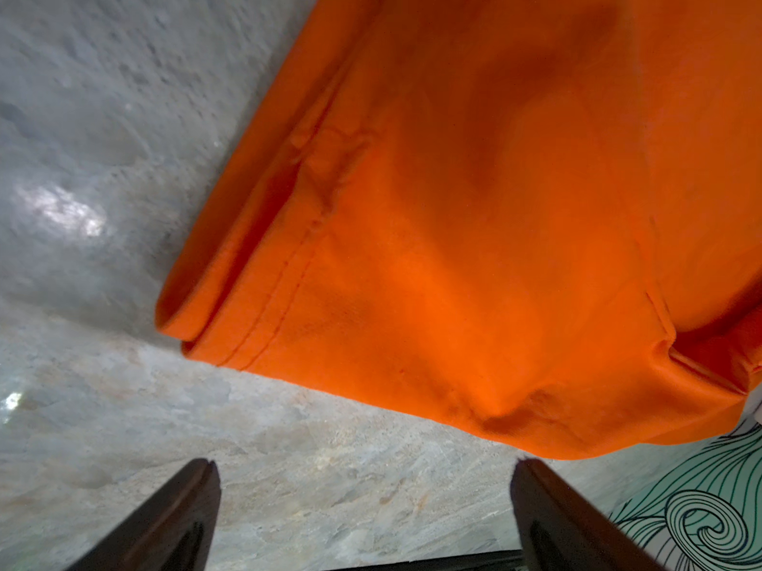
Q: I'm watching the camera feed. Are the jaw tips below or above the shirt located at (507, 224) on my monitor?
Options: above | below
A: below
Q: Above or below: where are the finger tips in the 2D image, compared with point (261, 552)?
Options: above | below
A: above
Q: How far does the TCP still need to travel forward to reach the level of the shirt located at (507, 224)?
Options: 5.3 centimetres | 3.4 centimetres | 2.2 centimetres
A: 5.3 centimetres
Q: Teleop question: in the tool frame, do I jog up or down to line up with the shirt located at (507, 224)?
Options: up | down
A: up
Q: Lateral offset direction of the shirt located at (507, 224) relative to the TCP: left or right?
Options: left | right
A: right
